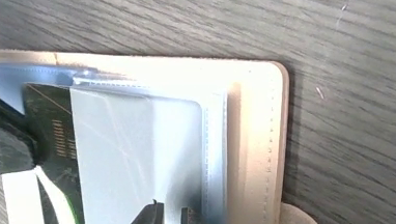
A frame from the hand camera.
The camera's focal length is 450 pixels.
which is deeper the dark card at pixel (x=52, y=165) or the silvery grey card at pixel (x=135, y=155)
Probably the dark card.
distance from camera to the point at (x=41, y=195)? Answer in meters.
The point at (x=41, y=195) sits about 0.194 m away.
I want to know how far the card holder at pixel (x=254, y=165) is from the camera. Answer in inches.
Around 5.1 in.
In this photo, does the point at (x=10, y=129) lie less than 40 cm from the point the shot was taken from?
yes
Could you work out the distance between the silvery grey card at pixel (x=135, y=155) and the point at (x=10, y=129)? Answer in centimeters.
Approximately 4.9 cm.
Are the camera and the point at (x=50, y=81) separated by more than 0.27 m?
no
